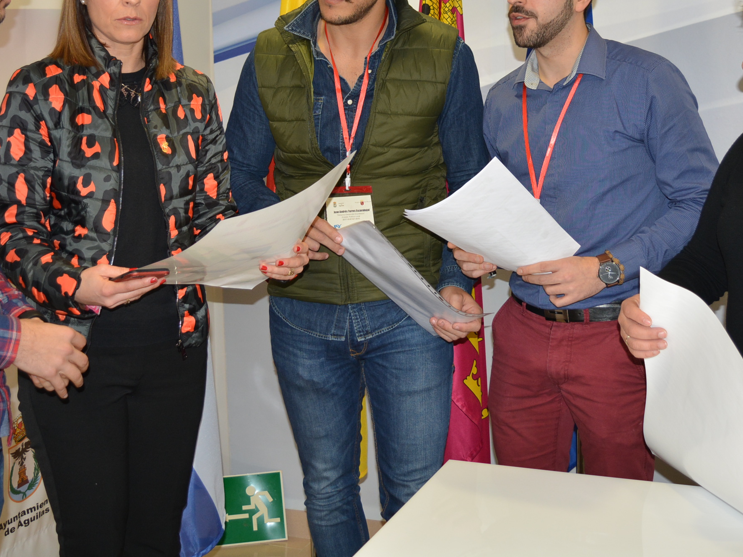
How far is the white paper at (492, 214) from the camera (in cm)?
207.0
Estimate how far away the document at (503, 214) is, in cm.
207.0
